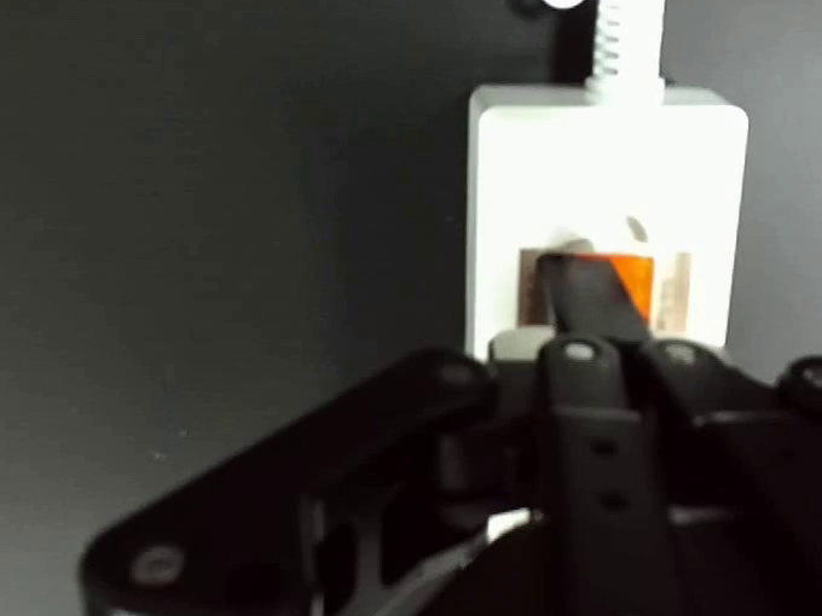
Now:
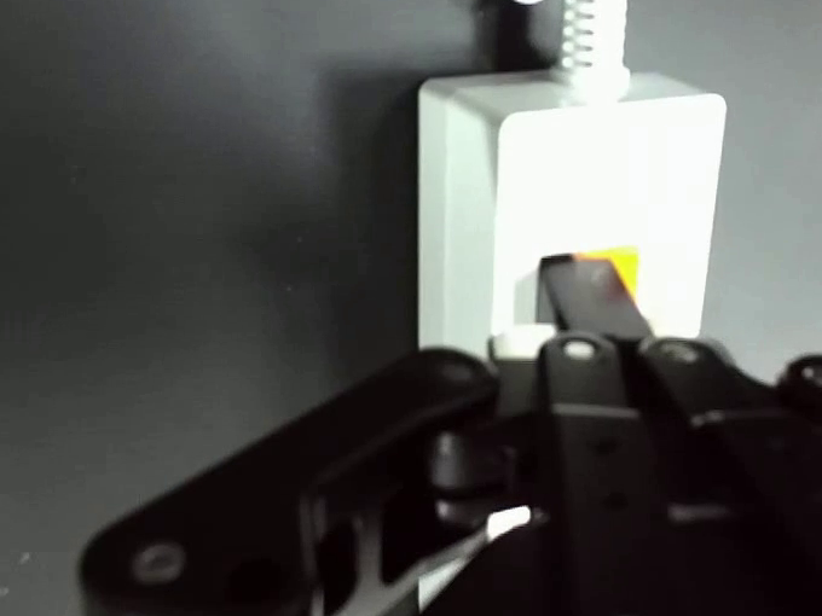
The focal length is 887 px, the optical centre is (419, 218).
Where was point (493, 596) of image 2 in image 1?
on the gripper
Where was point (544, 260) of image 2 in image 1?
moved
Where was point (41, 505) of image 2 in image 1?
[206, 383]
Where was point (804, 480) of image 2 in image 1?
on the gripper
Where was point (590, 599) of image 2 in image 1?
on the gripper
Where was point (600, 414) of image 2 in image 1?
on the gripper
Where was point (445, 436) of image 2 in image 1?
on the gripper
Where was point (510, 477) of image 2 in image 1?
on the gripper
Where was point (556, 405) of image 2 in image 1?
on the gripper
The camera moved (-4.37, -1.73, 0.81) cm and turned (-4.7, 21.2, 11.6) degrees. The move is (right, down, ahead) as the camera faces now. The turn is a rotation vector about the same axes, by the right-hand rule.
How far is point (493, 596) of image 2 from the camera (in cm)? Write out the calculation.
In image 1: it moves with the camera, so can't triangulate
Depth by eye ≈ 8.4 cm
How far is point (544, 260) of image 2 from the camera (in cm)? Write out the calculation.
In image 1: it moved, so can't triangulate
Depth by eye ≈ 16.5 cm
